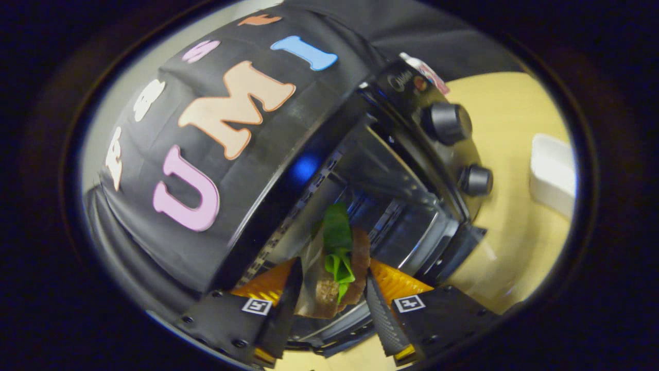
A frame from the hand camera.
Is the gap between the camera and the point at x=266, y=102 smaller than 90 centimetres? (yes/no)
yes
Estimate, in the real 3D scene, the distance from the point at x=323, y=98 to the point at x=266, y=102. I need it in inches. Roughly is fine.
It comes to 8 inches.
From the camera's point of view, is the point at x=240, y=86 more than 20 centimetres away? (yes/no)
yes
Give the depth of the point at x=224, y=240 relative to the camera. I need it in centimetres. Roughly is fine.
52 centimetres from the camera.
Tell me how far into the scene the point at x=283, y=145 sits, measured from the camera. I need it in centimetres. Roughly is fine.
The point at x=283, y=145 sits about 52 centimetres away.
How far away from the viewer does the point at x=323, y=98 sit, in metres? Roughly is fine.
That's 0.52 metres.
